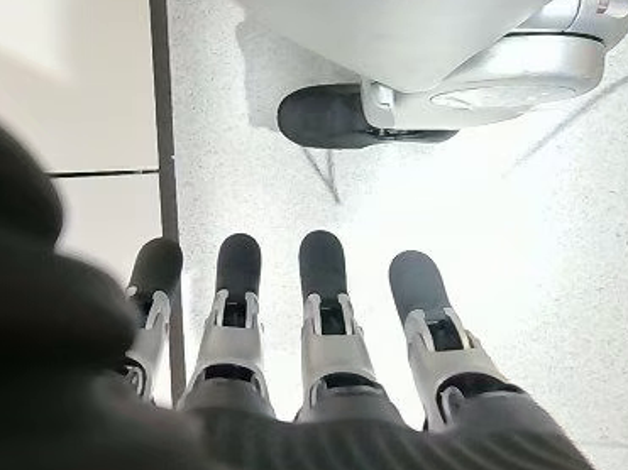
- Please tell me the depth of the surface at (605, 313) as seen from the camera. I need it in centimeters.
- 56.3 centimeters
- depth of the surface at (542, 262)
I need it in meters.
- 0.565 meters
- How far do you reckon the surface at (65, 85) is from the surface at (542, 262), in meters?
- 0.489 meters
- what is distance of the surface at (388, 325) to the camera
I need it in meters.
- 0.598 meters
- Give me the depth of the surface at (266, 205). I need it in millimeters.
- 590 millimeters
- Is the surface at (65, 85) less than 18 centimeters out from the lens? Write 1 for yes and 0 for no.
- 0
